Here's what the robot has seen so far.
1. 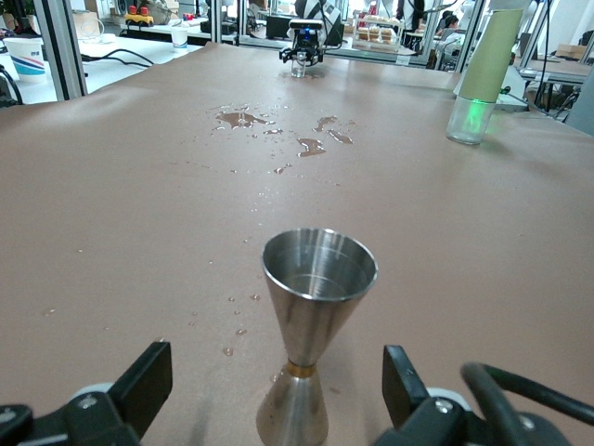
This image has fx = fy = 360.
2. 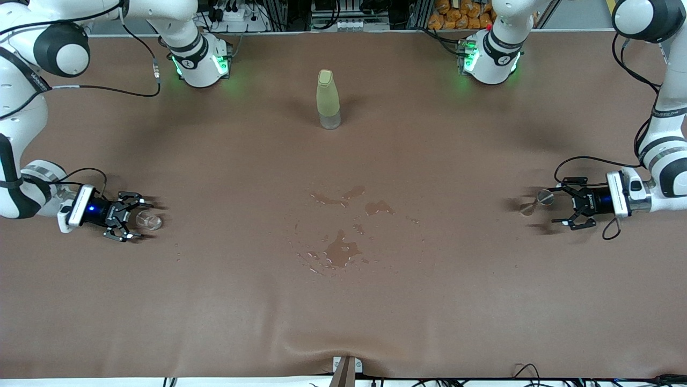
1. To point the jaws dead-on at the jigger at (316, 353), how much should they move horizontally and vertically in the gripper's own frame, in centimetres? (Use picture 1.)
1.7 to the right, then 0.7 up
